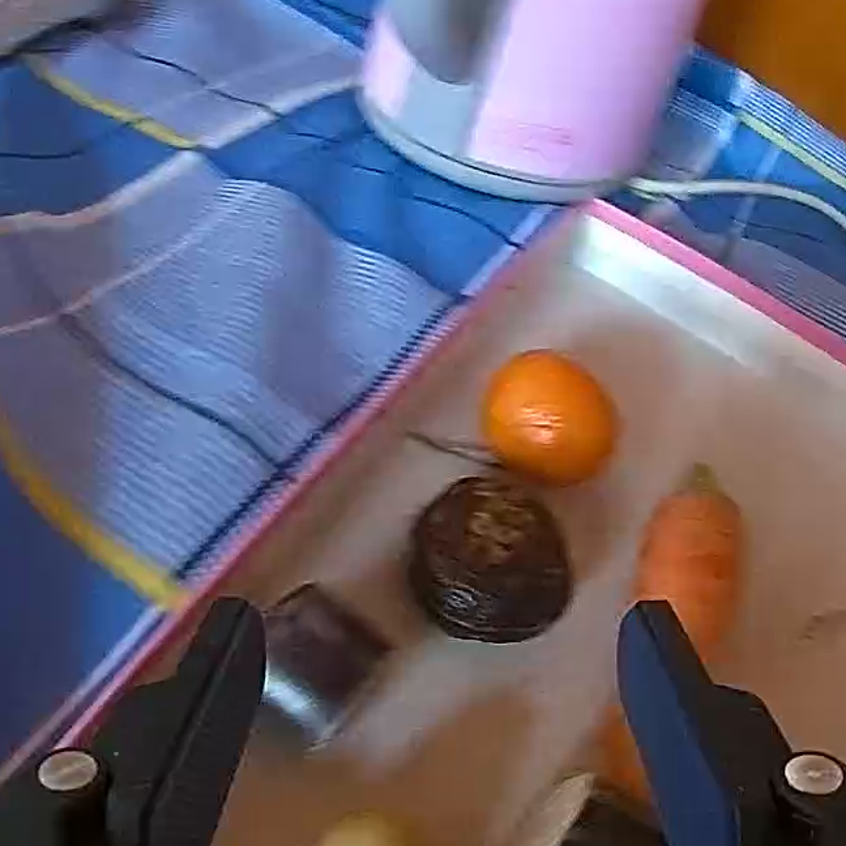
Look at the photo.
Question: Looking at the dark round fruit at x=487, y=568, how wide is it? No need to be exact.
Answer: Roughly 4 cm

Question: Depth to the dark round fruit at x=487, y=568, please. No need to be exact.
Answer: Roughly 18 cm

